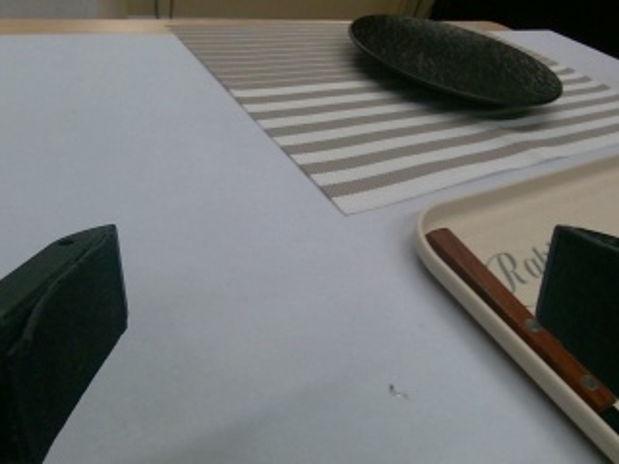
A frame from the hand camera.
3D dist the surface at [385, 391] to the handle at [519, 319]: 68 millimeters
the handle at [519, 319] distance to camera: 181 millimeters
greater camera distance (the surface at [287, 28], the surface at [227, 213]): The surface at [287, 28]
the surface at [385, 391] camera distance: 159 millimeters
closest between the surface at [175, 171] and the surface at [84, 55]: The surface at [175, 171]
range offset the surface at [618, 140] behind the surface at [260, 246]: 195 millimeters
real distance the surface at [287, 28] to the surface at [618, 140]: 339 millimeters
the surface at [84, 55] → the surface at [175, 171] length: 166 millimeters
